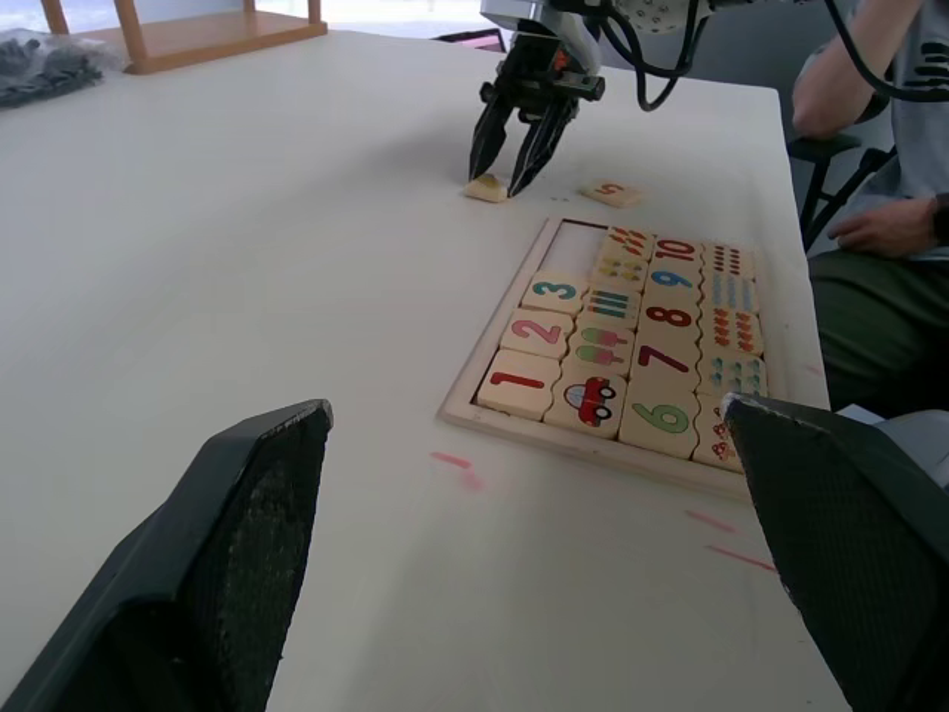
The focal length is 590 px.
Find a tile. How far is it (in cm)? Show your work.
Position in the image: (519, 381)
Edge pixels: (487, 374), (552, 393)
Apparent size = sqrt((552 - 487)**2 + (393 - 374)**2) = 68 px
True size ~ 2.8 cm
Depth = focal length * true size / apparent size = 590 * 2.8 / 68 = 24.3 cm
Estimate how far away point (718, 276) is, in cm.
31.6
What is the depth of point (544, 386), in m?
0.24
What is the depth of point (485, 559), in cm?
17.8
